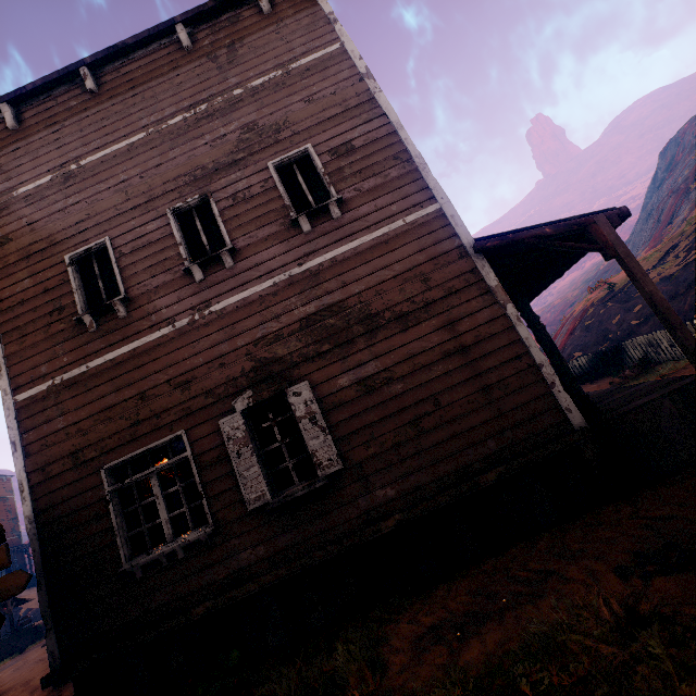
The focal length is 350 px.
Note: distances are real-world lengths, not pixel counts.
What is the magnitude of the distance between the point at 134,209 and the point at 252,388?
4149 millimetres

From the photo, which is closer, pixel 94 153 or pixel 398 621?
pixel 398 621

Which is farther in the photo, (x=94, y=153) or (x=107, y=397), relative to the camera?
(x=94, y=153)

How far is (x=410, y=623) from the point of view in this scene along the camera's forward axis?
3949 millimetres

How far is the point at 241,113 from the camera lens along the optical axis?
261 inches

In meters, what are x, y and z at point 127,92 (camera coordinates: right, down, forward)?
(-4.45, -5.16, 7.04)

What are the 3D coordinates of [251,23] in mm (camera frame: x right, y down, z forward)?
(-1964, -6624, 7102)

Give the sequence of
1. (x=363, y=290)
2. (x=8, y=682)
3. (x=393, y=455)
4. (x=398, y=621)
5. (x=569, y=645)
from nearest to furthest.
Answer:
(x=569, y=645)
(x=398, y=621)
(x=393, y=455)
(x=363, y=290)
(x=8, y=682)

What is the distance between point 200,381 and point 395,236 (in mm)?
3912

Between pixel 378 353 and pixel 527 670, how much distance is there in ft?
12.0

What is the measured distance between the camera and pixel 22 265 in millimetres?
6348

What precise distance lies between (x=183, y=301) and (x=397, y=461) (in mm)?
4324

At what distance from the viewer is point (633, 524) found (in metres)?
3.86

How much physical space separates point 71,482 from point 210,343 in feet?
9.73

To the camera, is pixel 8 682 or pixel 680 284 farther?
pixel 680 284

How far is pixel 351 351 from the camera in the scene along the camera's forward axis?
536cm

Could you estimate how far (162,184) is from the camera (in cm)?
645

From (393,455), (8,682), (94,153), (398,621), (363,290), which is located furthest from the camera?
(8,682)

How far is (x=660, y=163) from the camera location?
2195 inches

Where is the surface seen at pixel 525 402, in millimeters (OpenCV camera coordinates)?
(2527, 780, 4945)

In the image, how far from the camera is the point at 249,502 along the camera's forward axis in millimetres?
4984

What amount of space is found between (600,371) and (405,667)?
50.5 ft

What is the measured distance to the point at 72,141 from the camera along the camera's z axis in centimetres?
689
